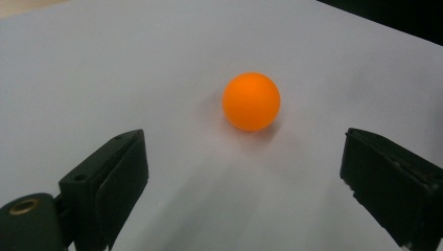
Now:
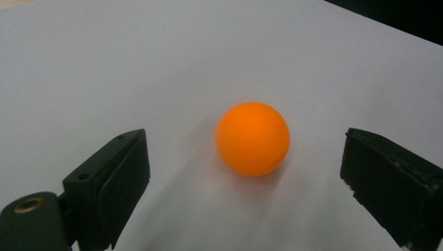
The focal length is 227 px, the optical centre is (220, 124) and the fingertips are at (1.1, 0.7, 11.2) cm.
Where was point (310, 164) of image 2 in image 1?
[300, 127]
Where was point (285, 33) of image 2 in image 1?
[280, 27]
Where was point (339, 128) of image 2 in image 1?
[323, 100]
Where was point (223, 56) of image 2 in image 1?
[225, 46]
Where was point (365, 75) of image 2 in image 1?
[348, 61]
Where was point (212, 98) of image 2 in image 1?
[217, 78]
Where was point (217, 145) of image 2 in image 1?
[224, 108]
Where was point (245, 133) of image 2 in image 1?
[245, 95]
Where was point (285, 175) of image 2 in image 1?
[279, 134]
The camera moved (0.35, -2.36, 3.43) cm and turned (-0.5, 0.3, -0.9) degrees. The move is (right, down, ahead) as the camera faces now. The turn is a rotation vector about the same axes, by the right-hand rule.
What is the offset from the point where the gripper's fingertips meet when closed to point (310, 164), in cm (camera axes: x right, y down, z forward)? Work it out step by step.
Same point in image 1: (300, 127)
Lens distortion: small
With the camera's turn undone = (300, 127) rotated by (0.5, -0.3, 0.9) degrees = (299, 126)
Disparity in y = 126 − 164 = -38 px
Pixels from centre = 126 − 124 = 2 px
Depth = (focal length × move down − pixels from centre × move ahead) / disparity = (227 × (-2.36) − 2 × 3.43) / (-38) = (-535.72 − 6.86) / (-38) = -542.58 / (-38) = 14.3 cm
Right of the camera = (x − centre x) × depth / focal length = (310 − 220) × 14.3 / 227 = 5.7 cm
Down from the camera = (y − centre y) × depth / focal length = (164 − 124) × 14.3 / 227 = 2.5 cm
From the fingertips = (right, down, depth) − fingertips = (5.7, 2.5, 14.3) − (1.1, 0.7, 11.2) = (4.6, 1.8, 3.1) cm
If I closed now, would that point be between the fingertips? no
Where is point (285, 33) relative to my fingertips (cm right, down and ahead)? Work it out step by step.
Same point in image 1: (280, 27)
Lens distortion: small
With the camera's turn undone = (280, 27) rotated by (0.5, -0.3, 0.9) degrees = (280, 26)
Disparity in y = 26 − 33 = -7 px, too small to triangulate
Depth by eye ≈ 23.6 cm
Right of the camera = (x − centre x) × depth / focal length = (285 − 220) × 23.6 / 227 = 6.8 cm
Down from the camera = (y − centre y) × depth / focal length = (33 − 124) × 23.6 / 227 = -9.5 cm
From the fingertips = (right, down, depth) − fingertips = (6.8, -9.5, 23.6) − (1.1, 0.7, 11.2) = (5.7, -10.2, 12.4) cm
If I closed now, would that point be between the fingertips? no
